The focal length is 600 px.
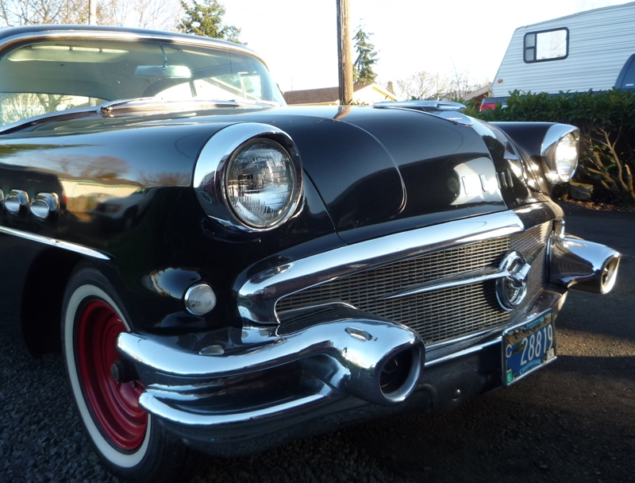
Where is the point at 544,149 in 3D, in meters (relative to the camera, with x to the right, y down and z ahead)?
(0.98, -0.39, 2.57)

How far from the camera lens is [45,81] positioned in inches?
105

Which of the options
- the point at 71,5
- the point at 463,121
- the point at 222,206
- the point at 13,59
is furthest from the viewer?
the point at 71,5

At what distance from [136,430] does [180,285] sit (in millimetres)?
686

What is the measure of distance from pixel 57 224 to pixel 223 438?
2.94ft

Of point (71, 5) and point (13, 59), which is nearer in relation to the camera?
point (13, 59)

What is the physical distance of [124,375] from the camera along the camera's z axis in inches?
68.1

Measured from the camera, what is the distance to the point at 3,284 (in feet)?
7.71

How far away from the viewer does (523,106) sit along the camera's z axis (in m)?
7.41

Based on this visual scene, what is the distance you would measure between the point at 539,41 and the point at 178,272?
38.3 feet

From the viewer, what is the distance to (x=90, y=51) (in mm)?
2812

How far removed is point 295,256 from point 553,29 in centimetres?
1149

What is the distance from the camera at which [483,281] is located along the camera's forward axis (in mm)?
2020

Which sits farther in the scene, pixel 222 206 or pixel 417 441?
pixel 417 441

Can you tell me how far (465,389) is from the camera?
6.20 feet

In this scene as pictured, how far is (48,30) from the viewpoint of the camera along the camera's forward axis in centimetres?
275

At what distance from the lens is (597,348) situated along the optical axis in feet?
9.73

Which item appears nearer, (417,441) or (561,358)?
(417,441)

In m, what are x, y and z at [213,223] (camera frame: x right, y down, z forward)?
(-0.27, -0.05, 1.57)

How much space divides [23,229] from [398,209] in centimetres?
129

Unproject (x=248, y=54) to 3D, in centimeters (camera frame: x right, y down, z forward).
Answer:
(-40, -109, 349)

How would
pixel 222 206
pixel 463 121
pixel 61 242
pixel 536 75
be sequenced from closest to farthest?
pixel 222 206, pixel 61 242, pixel 463 121, pixel 536 75

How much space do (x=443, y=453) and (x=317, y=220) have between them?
97 cm
